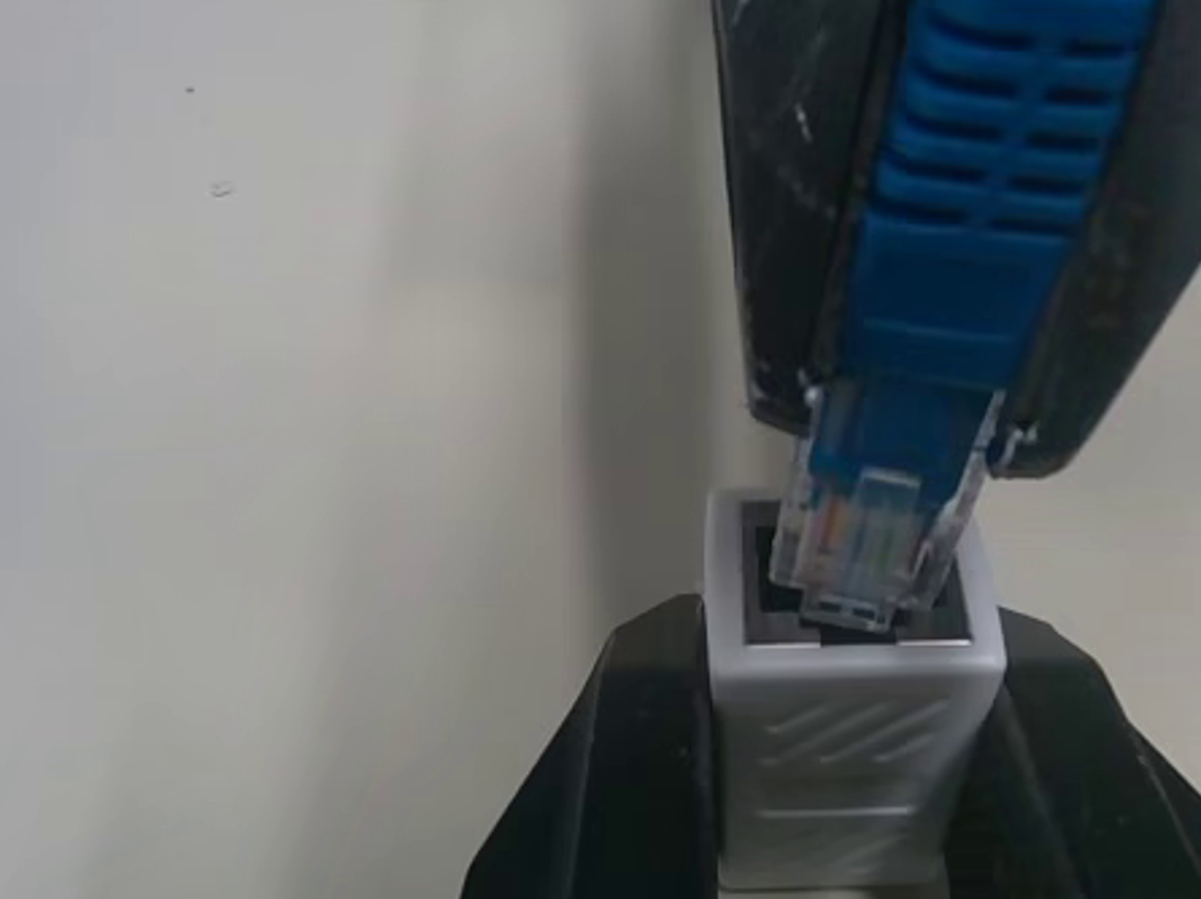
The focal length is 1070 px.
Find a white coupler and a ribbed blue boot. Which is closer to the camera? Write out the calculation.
White coupler: at (848, 757), depth ≈ 7.8 cm
Ribbed blue boot: at (975, 179), depth ≈ 5.5 cm
Depths: 5.5 < 7.8
Answer: ribbed blue boot
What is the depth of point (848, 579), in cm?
7.1
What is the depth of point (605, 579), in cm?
11.1
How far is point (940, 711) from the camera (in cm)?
7.4
